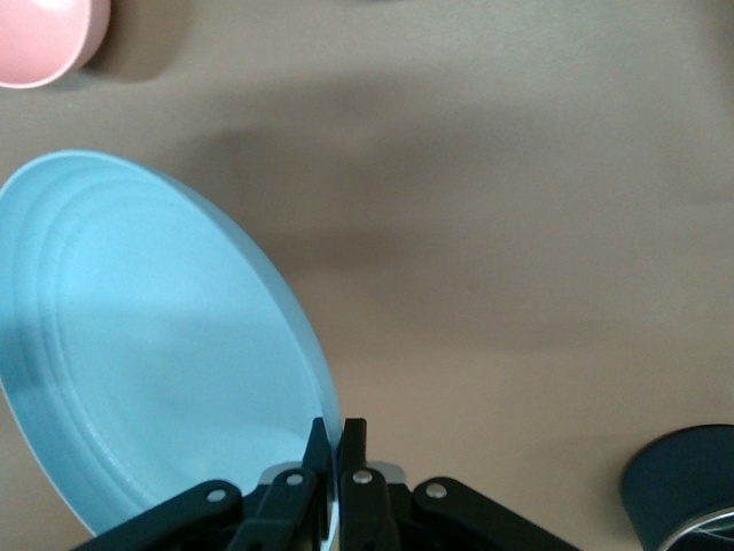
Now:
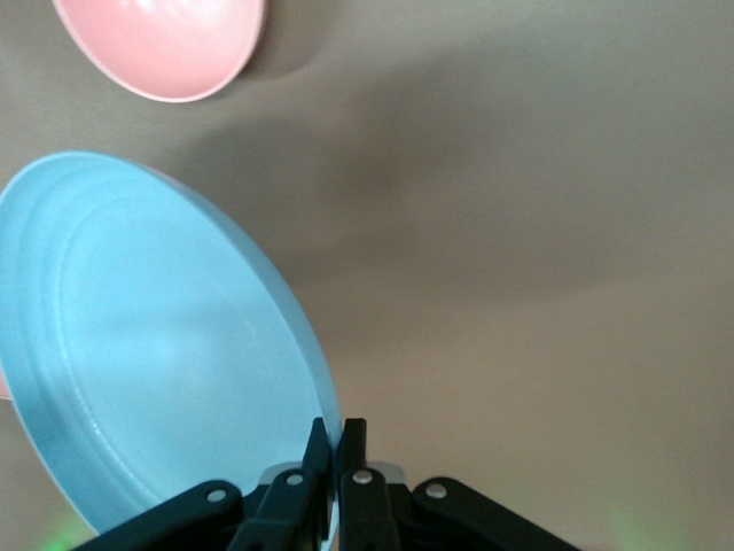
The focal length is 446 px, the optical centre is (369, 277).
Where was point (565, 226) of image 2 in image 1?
[383, 270]
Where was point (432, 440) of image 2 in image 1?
hidden
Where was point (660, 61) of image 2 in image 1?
[464, 140]
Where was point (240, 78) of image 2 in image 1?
[85, 74]
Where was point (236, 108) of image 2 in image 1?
[84, 102]
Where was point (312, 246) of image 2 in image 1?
hidden
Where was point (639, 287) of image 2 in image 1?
[445, 335]
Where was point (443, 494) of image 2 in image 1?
on the gripper
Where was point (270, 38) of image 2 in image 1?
[121, 44]
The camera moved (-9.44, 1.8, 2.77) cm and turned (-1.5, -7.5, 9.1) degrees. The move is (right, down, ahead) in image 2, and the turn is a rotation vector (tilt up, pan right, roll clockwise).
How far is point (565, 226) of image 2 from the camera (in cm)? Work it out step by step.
Same point in image 1: (383, 270)
Lens distortion: small
Corrected for the turn = (383, 270) rotated by (1.5, 7.5, -9.1) degrees = (440, 251)
Parallax in x = 440 − 565 = -125 px
Pixels from centre = 440 − 369 = 71 px
Depth = (focal length × move right − pixels from centre × move ahead) ÷ parallax = (446 × (-9.44) − 71 × 2.77) ÷ (-125) = (-4210.24 − 196.67) ÷ (-125) = -4406.91 ÷ (-125) = 35.3 cm
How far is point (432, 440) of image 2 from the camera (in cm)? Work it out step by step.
Same point in image 1: hidden, so can't triangulate
Depth ≈ 47.9 cm
